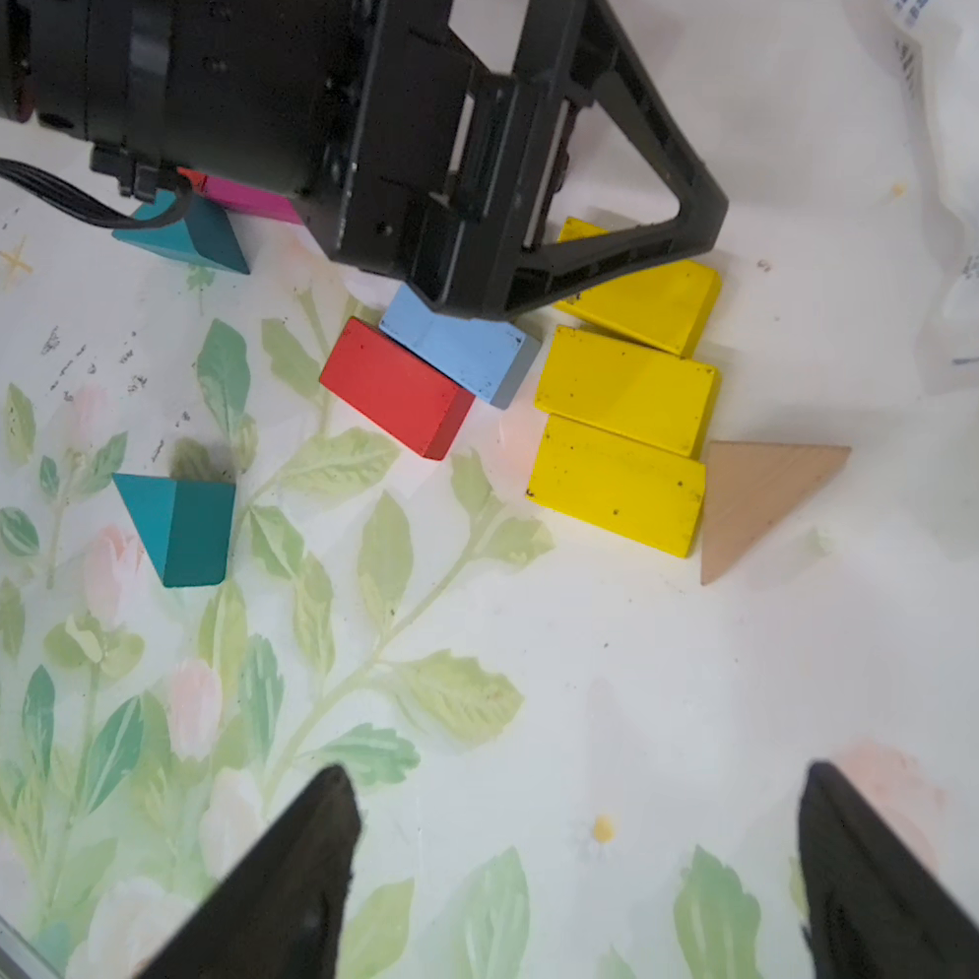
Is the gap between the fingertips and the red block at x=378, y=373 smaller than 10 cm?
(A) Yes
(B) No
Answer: B
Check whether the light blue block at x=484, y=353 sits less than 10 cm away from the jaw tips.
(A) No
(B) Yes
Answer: A
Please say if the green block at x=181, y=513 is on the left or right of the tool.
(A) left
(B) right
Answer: A
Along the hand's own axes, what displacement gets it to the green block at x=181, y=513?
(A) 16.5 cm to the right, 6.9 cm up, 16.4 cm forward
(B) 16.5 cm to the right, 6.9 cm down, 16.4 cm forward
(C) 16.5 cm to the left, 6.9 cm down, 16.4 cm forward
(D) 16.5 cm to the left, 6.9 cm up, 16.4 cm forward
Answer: C
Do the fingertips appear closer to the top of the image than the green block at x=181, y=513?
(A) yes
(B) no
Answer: B
